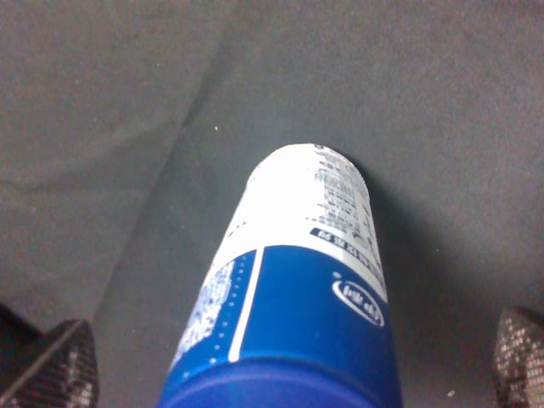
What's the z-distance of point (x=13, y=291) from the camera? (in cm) 25.2 centimetres
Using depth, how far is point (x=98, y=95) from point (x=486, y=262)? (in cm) 18.1 centimetres
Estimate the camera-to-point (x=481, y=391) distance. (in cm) 25.2 centimetres
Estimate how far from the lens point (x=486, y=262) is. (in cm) 22.9 centimetres
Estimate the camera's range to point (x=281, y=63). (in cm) 20.7 centimetres
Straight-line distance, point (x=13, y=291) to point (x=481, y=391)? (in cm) 23.1 centimetres
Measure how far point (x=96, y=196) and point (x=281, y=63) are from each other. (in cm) 10.1 centimetres
